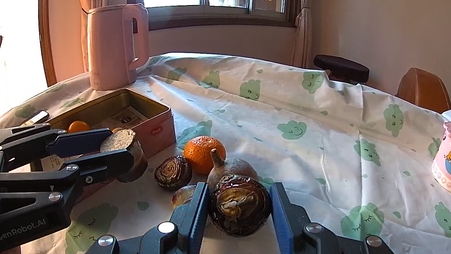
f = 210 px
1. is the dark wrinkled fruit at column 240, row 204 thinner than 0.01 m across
nope
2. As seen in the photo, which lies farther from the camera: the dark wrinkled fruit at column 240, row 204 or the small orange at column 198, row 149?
small orange
